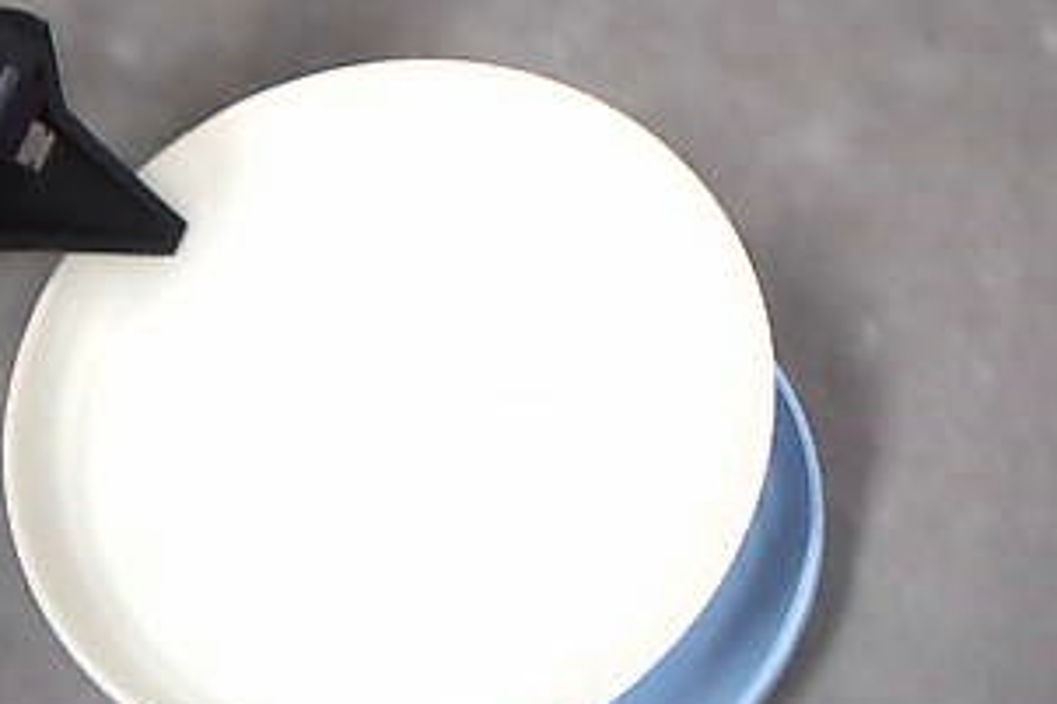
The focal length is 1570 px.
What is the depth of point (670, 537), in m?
0.401
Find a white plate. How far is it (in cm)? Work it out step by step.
Location: (390, 467)
Edges: (115, 700), (667, 148)
Apparent size = sqrt((667 - 115)^2 + (700 - 148)^2) = 781 px
Actual size ≈ 20.0 cm
Depth = focal length * actual size / apparent size = 1570 * 20.0 / 781 = 40.2 cm
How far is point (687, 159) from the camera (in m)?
0.526
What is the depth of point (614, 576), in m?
0.407
